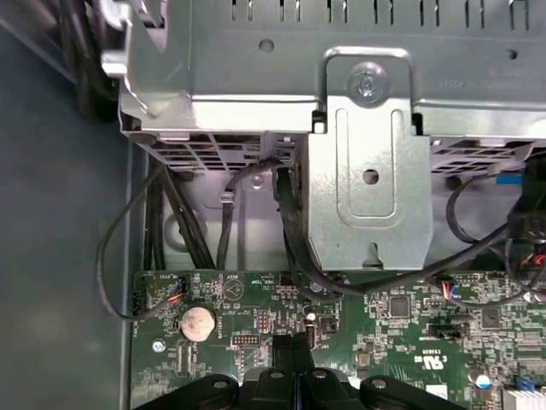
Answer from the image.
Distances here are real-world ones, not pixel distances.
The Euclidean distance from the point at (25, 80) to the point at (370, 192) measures 129 millimetres.
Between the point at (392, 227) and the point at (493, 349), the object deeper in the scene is the point at (493, 349).
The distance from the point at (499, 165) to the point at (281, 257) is 137 millimetres.
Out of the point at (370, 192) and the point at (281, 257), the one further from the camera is the point at (281, 257).
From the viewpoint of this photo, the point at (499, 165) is 187 millimetres away.
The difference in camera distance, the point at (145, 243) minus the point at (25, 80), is 103 millimetres.
